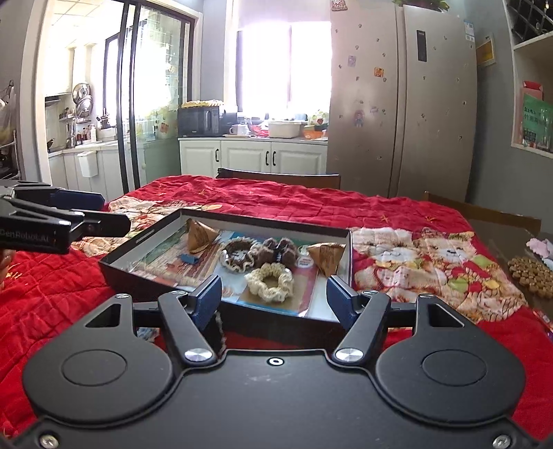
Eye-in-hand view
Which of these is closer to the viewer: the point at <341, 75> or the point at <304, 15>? Going with the point at <341, 75>.
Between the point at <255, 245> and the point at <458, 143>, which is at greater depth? The more distant is the point at <458, 143>.
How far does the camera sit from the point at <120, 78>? Depth: 1.50 meters.
